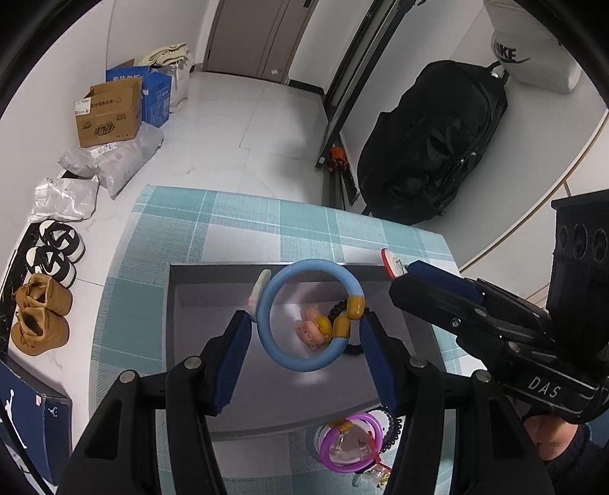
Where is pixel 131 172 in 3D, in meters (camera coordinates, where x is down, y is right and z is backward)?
(-0.330, -0.650, -0.665)

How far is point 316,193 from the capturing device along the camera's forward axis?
3.188 ft

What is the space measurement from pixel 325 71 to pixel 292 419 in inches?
97.37

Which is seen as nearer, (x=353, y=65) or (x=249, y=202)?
(x=249, y=202)

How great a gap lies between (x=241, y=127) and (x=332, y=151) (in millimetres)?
521

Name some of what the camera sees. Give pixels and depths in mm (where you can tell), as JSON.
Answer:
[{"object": "small pink charm", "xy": [309, 329], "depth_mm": 171}, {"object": "purple ring toy", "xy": [351, 443]}, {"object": "teal checked cloth", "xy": [243, 224], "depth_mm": 229}, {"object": "blue bangle", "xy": [282, 342]}, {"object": "grey box", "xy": [197, 342], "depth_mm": 153}]

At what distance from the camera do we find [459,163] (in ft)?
1.150

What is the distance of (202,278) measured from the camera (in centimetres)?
13.6

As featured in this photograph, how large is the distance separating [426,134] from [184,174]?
835 millimetres

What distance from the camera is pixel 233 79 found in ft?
5.175

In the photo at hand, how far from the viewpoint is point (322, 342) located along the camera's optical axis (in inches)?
6.84

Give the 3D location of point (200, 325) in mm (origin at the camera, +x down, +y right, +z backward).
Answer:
(50, -78, -160)

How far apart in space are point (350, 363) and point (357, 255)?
0.122 metres

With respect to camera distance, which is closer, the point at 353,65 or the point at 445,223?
the point at 445,223

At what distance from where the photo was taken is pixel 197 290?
147 mm

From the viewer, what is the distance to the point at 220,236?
21.2 cm

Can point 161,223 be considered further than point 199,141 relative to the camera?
No

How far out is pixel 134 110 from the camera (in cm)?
55.9
